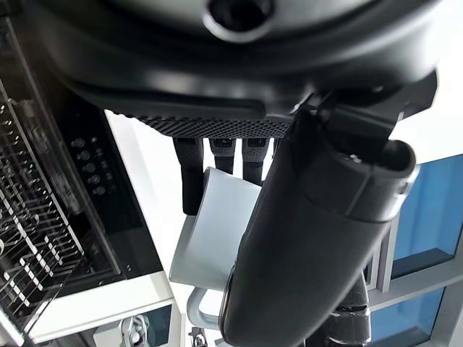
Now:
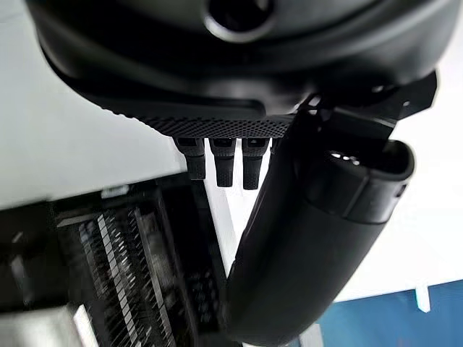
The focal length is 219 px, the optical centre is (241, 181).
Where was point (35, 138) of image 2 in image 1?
out of view
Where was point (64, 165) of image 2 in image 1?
out of view
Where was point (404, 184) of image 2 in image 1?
on the gripper
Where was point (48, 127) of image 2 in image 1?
out of view
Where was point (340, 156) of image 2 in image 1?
on the gripper
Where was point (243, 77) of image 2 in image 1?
on the gripper
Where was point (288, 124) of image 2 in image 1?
on the gripper
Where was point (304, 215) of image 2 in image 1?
on the gripper
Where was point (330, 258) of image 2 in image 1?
on the gripper
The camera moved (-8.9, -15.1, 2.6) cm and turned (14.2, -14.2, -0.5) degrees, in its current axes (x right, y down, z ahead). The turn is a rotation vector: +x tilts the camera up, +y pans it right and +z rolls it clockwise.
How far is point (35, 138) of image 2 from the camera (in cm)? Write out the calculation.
Same point in image 1: out of view, so can't triangulate
Depth ~ 47.2 cm
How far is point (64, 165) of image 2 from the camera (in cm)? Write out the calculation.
Same point in image 1: out of view, so can't triangulate
Depth ~ 47.7 cm
